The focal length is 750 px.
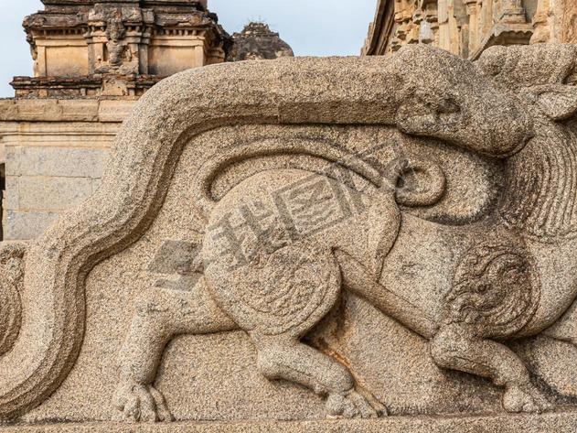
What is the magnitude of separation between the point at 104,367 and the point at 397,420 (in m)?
1.07

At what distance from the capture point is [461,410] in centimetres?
278

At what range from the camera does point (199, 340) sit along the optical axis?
108 inches

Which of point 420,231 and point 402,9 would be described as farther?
point 402,9

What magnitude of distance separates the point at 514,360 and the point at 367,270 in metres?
0.63

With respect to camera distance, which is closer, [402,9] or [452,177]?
[452,177]

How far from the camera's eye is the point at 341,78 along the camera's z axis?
2706 mm

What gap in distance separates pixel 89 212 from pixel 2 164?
18.2ft

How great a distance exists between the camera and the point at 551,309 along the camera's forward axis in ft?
8.95

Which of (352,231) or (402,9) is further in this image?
(402,9)

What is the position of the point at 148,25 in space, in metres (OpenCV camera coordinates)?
(-2.98, -4.07, 15.93)

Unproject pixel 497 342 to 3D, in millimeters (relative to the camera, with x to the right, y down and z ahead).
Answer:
(769, 463, 2757)

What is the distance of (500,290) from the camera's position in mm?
2708

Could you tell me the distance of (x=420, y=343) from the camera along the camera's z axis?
2.78 m

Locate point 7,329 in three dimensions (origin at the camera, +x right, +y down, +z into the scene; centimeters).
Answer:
(-103, 41, 274)

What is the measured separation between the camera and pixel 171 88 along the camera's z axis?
2.69 meters

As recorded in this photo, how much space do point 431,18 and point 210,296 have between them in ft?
40.0

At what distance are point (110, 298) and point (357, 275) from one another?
91 cm

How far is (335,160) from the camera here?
2.77m

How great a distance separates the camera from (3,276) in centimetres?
275

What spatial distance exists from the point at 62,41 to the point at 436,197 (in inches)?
584
